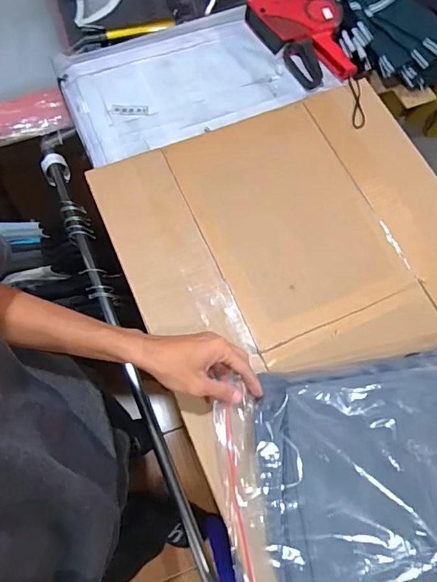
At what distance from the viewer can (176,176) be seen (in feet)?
2.28

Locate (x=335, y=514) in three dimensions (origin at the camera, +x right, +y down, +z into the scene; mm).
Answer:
(131, 252, 516)

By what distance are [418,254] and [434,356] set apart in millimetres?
183

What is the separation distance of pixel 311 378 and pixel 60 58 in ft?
2.30

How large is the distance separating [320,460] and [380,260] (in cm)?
30.2

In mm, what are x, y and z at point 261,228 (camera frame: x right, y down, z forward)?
(63, -95, 679)

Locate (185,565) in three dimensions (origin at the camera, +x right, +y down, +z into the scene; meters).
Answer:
(-0.108, 0.872, 1.419)

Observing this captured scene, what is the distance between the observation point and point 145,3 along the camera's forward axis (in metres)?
0.91

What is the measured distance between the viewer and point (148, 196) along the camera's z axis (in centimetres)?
67.4

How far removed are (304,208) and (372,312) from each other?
7.43 inches

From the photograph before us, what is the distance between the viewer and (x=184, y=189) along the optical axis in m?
0.69

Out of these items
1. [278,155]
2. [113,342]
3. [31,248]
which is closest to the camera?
[113,342]

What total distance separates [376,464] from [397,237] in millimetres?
349

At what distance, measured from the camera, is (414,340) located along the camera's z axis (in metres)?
0.62

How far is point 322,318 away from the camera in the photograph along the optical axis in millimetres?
626

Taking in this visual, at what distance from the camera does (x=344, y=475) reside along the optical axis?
0.53 metres

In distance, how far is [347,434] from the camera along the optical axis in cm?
53.7

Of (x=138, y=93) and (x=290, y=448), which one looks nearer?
(x=290, y=448)

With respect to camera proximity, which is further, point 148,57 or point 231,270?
point 148,57

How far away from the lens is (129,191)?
26.58 inches

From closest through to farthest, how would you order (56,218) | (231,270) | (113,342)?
(113,342) < (231,270) < (56,218)

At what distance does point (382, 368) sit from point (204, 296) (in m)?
0.25

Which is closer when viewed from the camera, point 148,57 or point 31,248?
point 148,57
